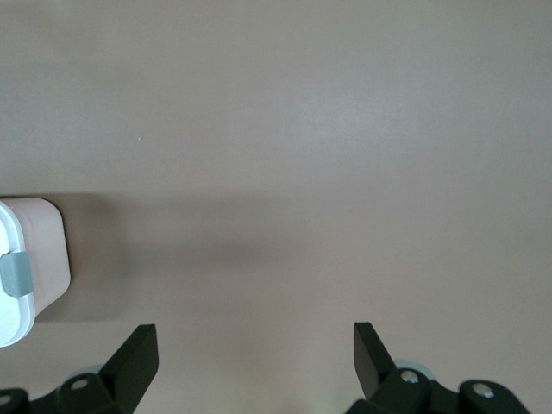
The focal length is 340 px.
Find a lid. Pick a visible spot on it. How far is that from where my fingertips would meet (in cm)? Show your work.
Where the fingertips would meet: at (256, 329), depth ≈ 16.4 cm
Lid: at (15, 278), depth ≈ 47.4 cm
Ahead = object depth − fingertip depth = 47.4 − 16.4 = 31.0 cm
Right of the fingertips ≈ -36.5 cm
Down from the fingertips ≈ 4.0 cm
Distance = √(ahead² + right² + down²) = √(31.0² + (-36.5)² + 4.0²) = 48.1 cm
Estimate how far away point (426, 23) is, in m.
0.545
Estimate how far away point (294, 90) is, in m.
0.571
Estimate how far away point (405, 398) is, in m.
0.094
